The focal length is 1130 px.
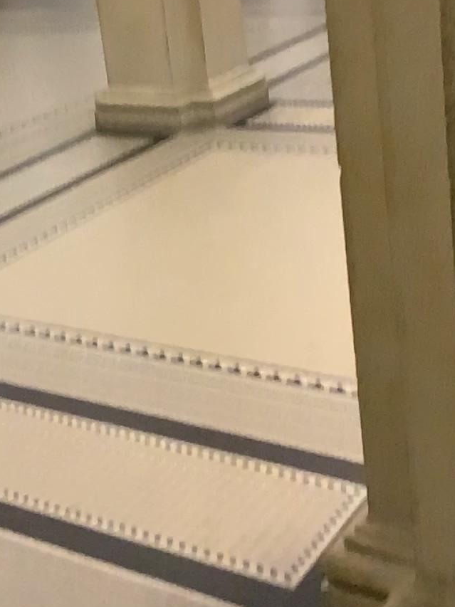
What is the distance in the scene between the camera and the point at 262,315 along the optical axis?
4253mm

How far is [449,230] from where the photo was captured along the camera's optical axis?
2016mm

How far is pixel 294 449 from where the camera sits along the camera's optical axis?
3.40 meters

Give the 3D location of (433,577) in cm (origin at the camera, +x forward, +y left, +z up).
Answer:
(244, -42, -55)

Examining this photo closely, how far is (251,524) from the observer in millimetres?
3245

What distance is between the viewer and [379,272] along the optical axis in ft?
7.35

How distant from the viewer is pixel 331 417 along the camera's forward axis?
145 inches

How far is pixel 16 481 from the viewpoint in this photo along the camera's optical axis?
3.42 m

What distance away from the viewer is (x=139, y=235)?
4891 millimetres

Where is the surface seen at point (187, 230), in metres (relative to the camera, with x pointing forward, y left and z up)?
(4.91, 0.17, 0.32)

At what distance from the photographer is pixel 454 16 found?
1.81 metres

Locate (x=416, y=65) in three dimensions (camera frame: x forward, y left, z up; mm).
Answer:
(2022, -341, 427)
